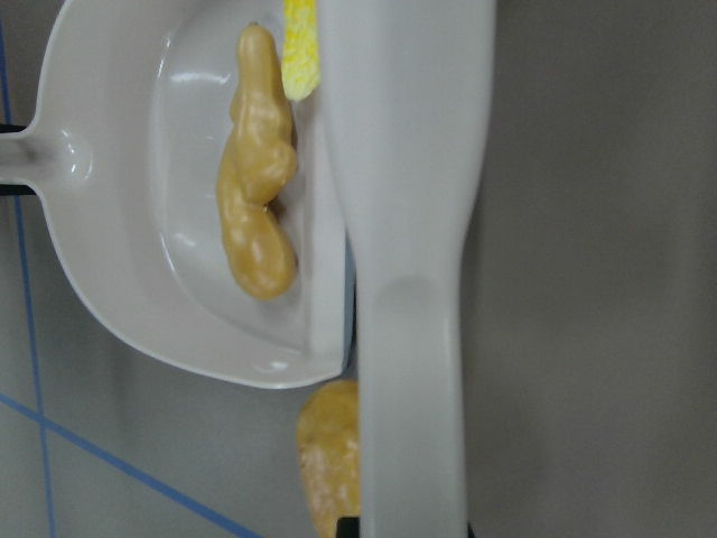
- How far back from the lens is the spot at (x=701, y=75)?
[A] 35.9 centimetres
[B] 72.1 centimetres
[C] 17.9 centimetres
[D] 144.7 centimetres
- [C] 17.9 centimetres
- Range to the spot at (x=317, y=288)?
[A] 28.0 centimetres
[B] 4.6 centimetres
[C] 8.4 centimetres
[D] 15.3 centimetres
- [A] 28.0 centimetres
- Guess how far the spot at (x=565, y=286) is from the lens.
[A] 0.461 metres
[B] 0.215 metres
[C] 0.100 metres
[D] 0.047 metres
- [B] 0.215 metres
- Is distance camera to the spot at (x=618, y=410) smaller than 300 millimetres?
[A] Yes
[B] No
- [A] Yes
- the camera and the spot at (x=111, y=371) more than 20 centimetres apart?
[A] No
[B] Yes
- [B] Yes
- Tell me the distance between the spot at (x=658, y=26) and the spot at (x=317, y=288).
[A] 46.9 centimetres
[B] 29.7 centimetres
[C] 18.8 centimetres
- [C] 18.8 centimetres
